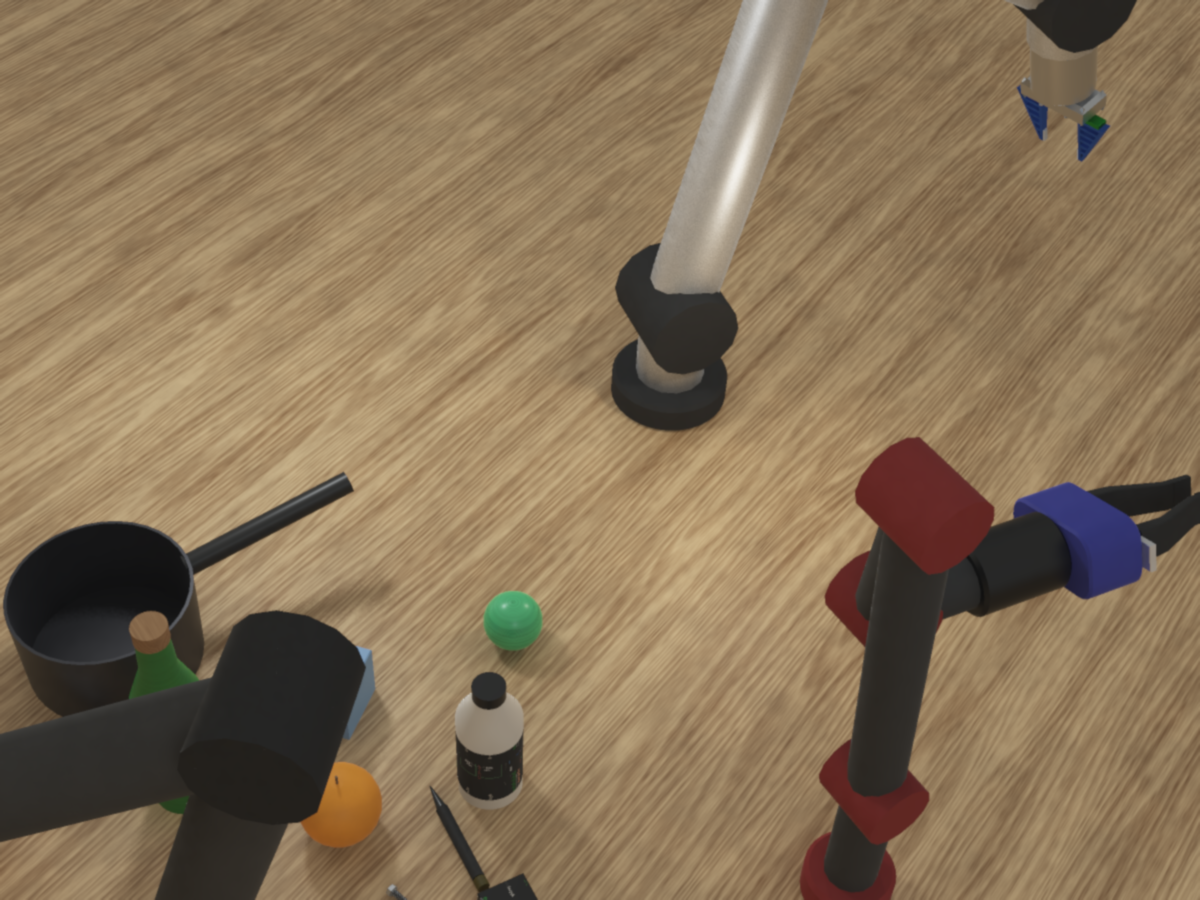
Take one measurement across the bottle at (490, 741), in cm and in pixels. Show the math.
Real size ≈ 5.7 cm
Opposite edges: (456, 741), (522, 741)
Size in the image = 522 − 456 = 66 px
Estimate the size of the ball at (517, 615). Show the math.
Real size ≈ 5.6 cm
Opposite edges: (492, 641), (533, 599)
Size in the image = √((533 − 492)² + (641 − 599)²) = 59 px
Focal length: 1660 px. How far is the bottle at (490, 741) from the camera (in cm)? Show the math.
Distance = focal length × real size ÷ size in the image = 1660 × 5.7 ÷ 66 = 143.4 cm
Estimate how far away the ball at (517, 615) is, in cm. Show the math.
Distance = focal length × real size ÷ size in the image = 1660 × 5.6 ÷ 59 = 157.6 cm
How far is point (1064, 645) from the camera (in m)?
1.642
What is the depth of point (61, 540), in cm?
157.0
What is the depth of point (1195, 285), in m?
2.041
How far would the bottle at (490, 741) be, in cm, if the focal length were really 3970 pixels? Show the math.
Distance = focal length × real size ÷ size in the image = 3970 × 5.7 ÷ 66 = 342.9 cm
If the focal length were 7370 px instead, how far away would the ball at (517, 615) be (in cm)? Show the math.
Distance = focal length × real size ÷ size in the image = 7370 × 5.6 ÷ 59 = 699.5 cm
